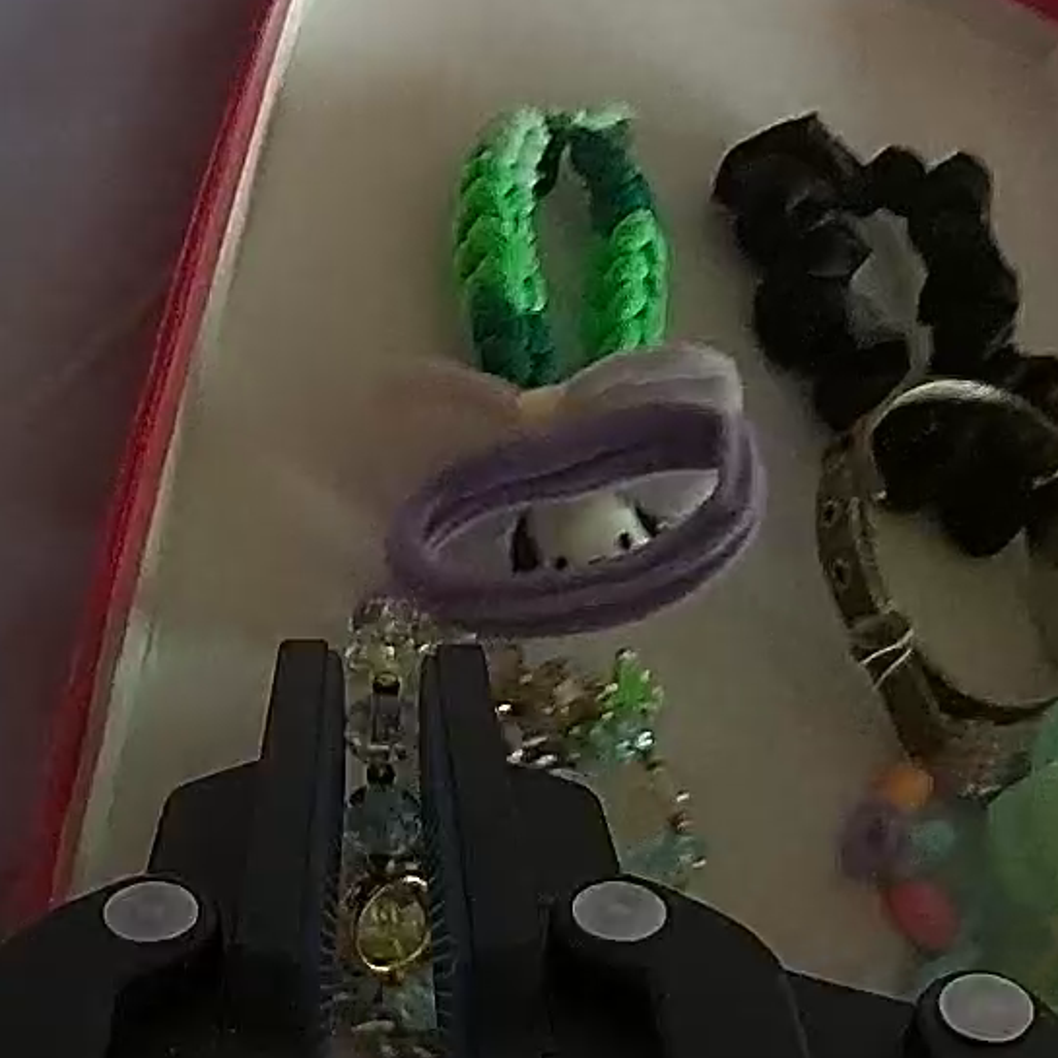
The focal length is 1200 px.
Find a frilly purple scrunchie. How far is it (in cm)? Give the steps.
Position in the image: (585, 453)
Edges: (388, 569), (763, 482)
Apparent span = sqrt((763 - 388)**2 + (569 - 482)**2) = 385 px
Physical span ~ 4.9 cm
Depth = focal length * physical span / apparent span = 1200 * 4.9 / 385 = 15.3 cm
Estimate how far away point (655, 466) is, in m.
0.15
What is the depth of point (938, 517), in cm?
19.2
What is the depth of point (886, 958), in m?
0.14
